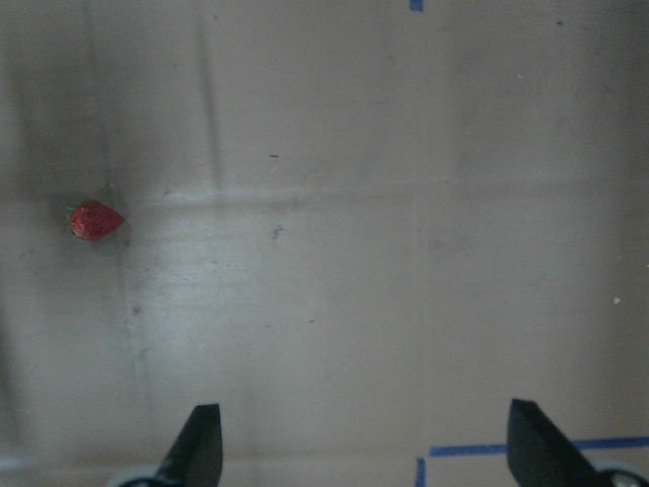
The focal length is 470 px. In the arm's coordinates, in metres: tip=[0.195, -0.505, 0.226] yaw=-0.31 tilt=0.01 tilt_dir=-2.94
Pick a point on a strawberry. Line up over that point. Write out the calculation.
Strawberry: pixel (93, 220)
Spot straight below the gripper: (346, 282)
Gap right in the image ≈ -0.196 m
Gap up in the image ≈ 0.059 m
Image right, in the arm's axes = (cos(yaw), sin(yaw)) = (cos(-0.31), sin(-0.31)) = (0.952, -0.305)
Image up, in the arm's axes = (-sin(yaw), cos(yaw)) = (0.305, 0.952)
Move = gap right × image right + gap up × image up = -0.196 × (0.952, -0.305) + 0.059 × (0.305, 0.952) = (-0.169, 0.116) m
New position = tip + move = (0.195, -0.505) + (-0.169, 0.116) = (0.026, -0.389) m
Length of the move = √((-0.169)² + 0.116²) = 0.205 m
Lined up before moving (within 0.02 m)? 0.205 ≥ 0.02, so no
